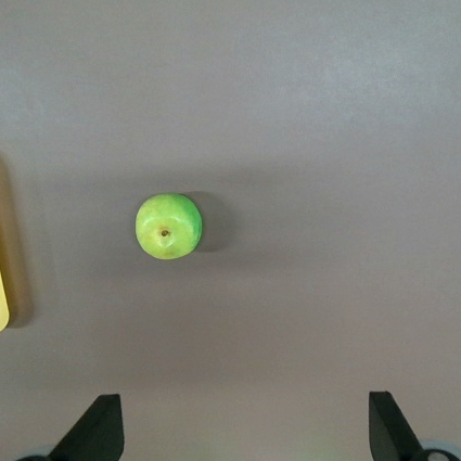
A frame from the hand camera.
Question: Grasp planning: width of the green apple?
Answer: ~7.7 cm

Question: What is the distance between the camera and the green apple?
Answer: ~49.6 cm

